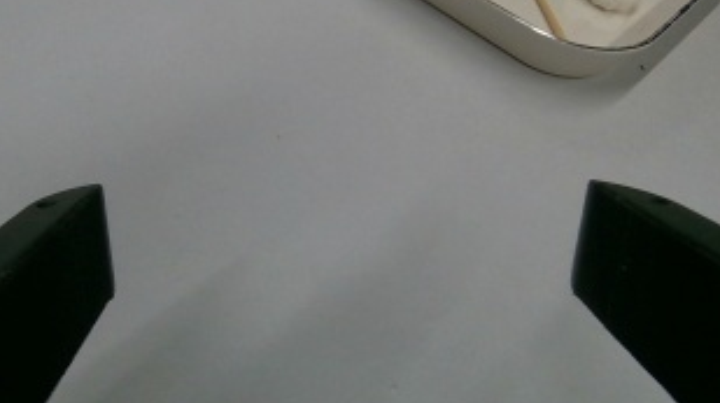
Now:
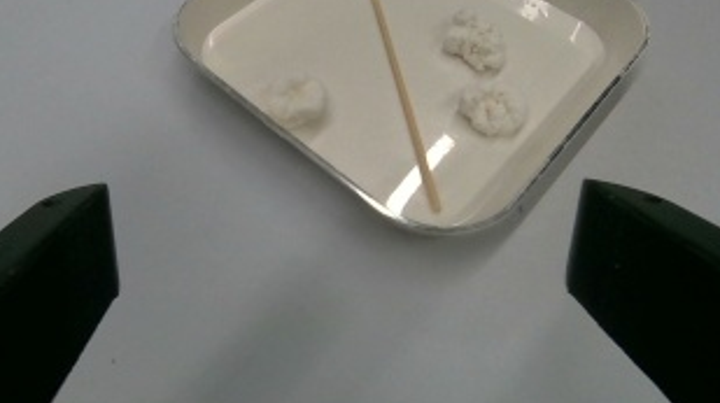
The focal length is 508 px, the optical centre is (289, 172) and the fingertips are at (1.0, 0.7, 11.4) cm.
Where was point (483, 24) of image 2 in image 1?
out of view
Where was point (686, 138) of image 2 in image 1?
out of view
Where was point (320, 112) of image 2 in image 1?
out of view
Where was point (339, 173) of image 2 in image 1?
[486, 0]
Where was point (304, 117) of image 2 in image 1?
out of view
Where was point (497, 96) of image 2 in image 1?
out of view
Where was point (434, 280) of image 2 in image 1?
[569, 108]
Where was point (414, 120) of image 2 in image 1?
out of view
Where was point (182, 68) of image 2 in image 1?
out of view
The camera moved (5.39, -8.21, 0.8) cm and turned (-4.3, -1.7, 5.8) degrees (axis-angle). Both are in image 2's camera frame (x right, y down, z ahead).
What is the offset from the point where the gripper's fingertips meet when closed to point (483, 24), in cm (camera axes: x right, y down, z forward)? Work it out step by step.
In image 1: out of view, so can't triangulate
Depth by eye ≈ 20.7 cm
Right of the camera = (x - centre x) * depth / focal length = (483 - 289) * 20.7 / 508 = 7.9 cm
Down from the camera = (y - centre y) * depth / focal length = (24 - 172) * 20.7 / 508 = -6.0 cm
From the fingertips = (right, down, depth) - fingertips = (7.9, -6.0, 20.7) - (1.0, 0.7, 11.4) = (6.9, -6.7, 9.3) cm
Between the fingers? no
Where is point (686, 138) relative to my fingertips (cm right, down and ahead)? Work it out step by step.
In image 1: out of view, so can't triangulate
Depth by eye ≈ 19.1 cm
Right of the camera ≈ 15.1 cm
Down from the camera ≈ -1.3 cm
From the fingertips = (right, down, depth) - fingertips = (15.1, -1.3, 19.1) - (1.0, 0.7, 11.4) = (14.1, -2.0, 7.7) cm
Between the fingers? no
